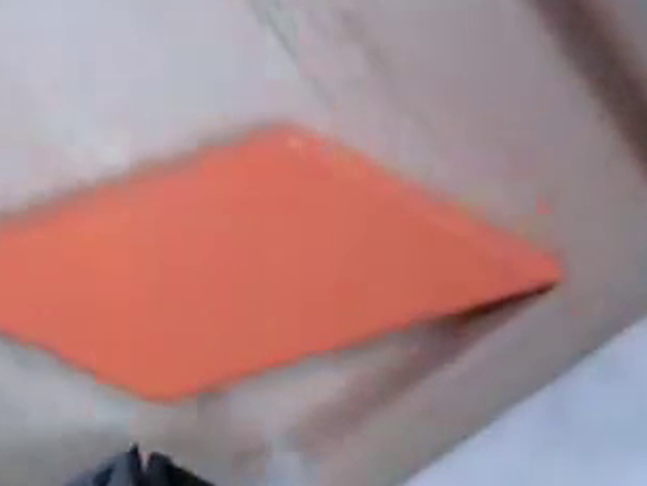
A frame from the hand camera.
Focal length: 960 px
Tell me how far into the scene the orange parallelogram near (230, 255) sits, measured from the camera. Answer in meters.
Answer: 0.119 meters.
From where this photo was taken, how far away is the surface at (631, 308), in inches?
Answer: 5.0 inches.
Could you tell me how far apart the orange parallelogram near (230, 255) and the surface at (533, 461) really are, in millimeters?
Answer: 50 millimeters.
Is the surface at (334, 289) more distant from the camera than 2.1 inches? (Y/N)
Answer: Y.
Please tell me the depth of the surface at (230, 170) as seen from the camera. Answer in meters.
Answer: 0.116 meters.
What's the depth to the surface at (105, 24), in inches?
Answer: 4.4 inches.
